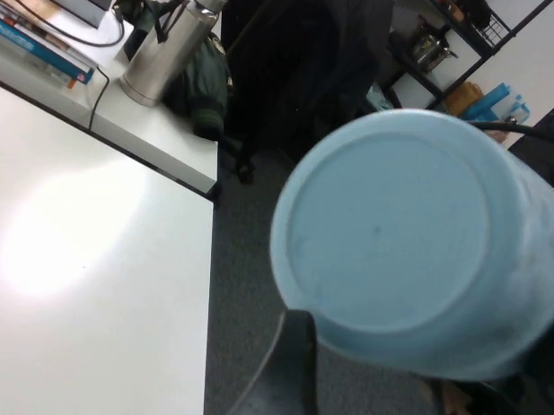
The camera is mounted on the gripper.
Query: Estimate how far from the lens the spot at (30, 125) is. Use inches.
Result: 29.8 in
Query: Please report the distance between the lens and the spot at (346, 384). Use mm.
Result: 2071 mm
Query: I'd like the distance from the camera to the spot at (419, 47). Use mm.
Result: 3628 mm
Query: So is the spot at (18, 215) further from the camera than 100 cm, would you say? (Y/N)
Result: N
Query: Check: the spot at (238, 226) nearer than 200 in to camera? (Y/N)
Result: Y
